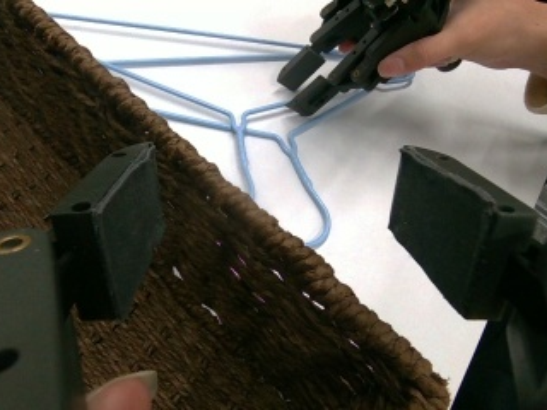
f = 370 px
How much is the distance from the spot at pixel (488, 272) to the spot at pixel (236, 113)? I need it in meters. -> About 0.258 meters.
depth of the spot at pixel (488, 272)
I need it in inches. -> About 3.2 inches.
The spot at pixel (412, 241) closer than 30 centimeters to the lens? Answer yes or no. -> Yes.
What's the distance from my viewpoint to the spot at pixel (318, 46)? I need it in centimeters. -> About 31.9 centimeters.
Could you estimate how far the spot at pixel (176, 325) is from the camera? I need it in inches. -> About 8.1 inches.
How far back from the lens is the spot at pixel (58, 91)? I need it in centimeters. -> About 17.2 centimeters.
